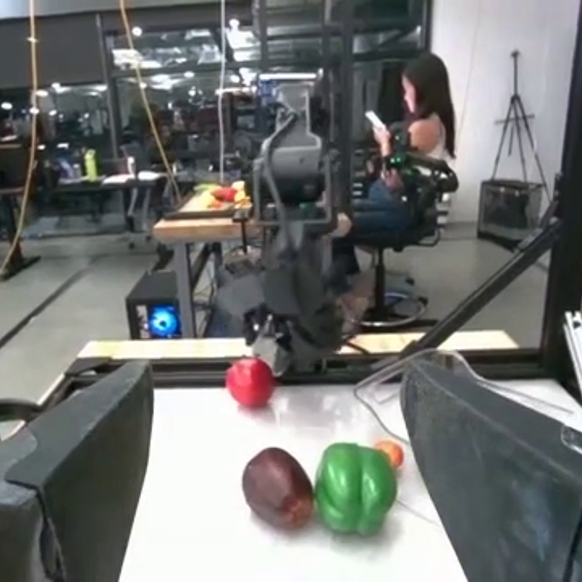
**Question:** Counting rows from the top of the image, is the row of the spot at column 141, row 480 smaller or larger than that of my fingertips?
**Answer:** larger

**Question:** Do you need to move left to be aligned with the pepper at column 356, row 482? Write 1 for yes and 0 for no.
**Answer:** 0

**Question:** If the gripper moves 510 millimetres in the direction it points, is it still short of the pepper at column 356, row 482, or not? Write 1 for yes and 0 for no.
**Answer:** 0

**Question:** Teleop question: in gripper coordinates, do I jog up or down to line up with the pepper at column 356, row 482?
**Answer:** down

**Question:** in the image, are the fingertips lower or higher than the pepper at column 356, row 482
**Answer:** higher

